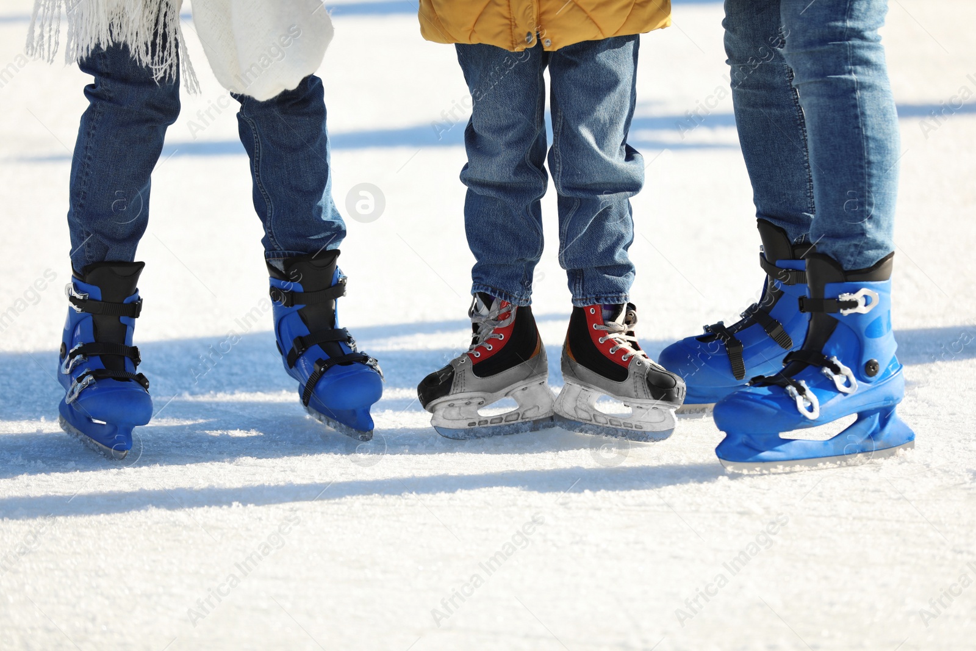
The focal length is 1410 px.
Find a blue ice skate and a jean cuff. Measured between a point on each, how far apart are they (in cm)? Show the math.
Blue ice skate: pixel (826, 381), depth ≈ 194.0 cm
Jean cuff: pixel (502, 294), depth ≈ 215.1 cm
Gap in the image plane ≈ 46.0 cm
Depth gap = 215.1 − 194.0 = 21.1 cm
Total distance = √(gap in the image plane² + depth gap²) = √(46.0² + 21.1²) = 50.6 cm
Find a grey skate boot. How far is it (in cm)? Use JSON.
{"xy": [492, 377], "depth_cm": 214.8}
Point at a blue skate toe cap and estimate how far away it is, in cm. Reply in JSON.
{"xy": [115, 403], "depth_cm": 204.6}
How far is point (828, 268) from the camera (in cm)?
194.1
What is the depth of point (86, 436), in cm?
209.5
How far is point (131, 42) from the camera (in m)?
2.037
